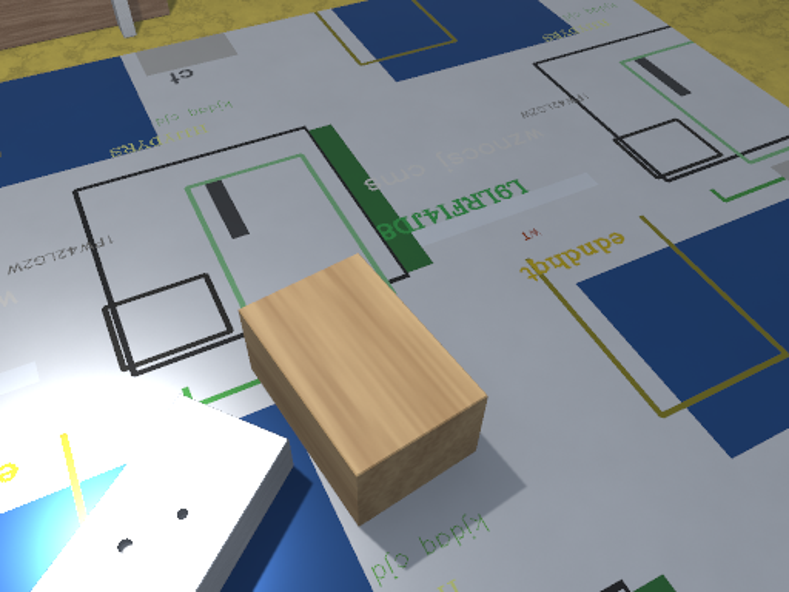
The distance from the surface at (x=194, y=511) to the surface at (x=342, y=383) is 77 millimeters.
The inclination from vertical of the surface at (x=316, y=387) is 90°.
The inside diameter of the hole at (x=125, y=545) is 6 millimeters.
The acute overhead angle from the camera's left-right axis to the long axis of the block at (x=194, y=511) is 66°.
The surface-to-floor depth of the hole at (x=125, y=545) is 4 millimeters.
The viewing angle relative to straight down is 41°.
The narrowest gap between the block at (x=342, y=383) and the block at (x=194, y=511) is 9 millimeters.
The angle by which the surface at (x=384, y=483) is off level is 90°.
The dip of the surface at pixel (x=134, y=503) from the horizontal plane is 0°.
